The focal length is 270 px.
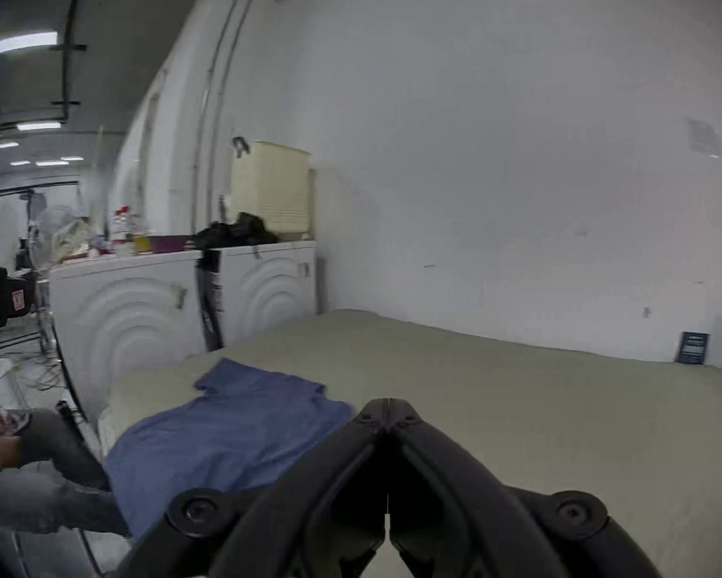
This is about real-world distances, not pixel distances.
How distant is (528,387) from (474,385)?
0.524ft

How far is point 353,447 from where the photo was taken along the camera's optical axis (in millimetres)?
76

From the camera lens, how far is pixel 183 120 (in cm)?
137.7

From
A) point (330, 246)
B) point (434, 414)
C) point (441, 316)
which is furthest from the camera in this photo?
point (330, 246)

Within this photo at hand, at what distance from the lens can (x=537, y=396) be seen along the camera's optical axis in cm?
58.2

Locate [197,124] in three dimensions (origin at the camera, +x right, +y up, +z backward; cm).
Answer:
(-117.9, 112.2, -146.5)

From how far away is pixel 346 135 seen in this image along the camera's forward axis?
4.440 feet

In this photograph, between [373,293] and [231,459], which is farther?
[373,293]

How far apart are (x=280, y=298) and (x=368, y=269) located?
469 mm

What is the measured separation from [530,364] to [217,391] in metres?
0.956

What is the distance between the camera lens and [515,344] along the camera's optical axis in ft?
3.133

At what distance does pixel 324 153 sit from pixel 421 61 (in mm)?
754

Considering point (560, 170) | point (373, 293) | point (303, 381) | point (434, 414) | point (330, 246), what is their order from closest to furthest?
1. point (434, 414)
2. point (303, 381)
3. point (560, 170)
4. point (373, 293)
5. point (330, 246)

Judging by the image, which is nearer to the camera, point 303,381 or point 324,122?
point 303,381

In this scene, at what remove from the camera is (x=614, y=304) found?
2.468 feet

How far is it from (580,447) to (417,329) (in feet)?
2.693

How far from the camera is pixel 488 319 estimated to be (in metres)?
1.078

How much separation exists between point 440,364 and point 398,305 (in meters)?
0.533

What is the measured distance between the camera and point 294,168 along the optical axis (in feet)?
4.376

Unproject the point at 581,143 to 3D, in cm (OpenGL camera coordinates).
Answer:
(86.0, 58.3, -72.8)

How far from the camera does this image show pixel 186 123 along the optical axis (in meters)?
1.400

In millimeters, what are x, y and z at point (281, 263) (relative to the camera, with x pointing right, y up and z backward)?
(-369, 114, -1233)

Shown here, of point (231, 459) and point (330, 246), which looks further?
point (330, 246)
